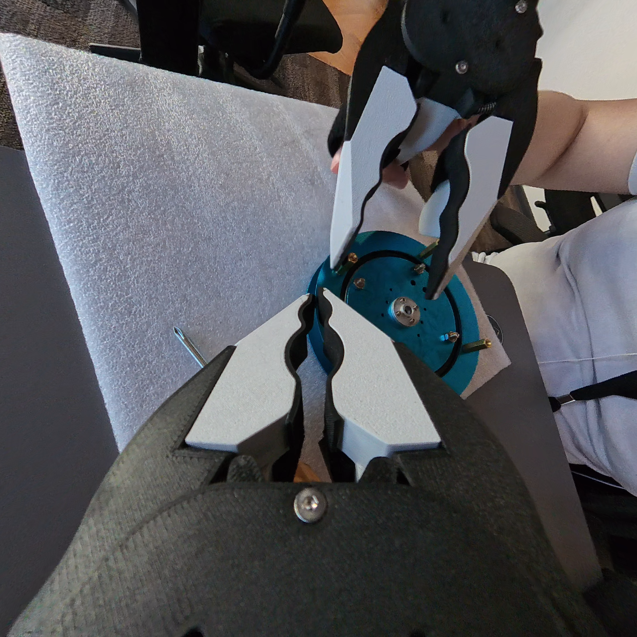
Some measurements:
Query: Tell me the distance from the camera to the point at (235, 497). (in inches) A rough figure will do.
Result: 2
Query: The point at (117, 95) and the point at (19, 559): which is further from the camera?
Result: point at (117, 95)
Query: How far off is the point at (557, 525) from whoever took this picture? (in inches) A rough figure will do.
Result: 8
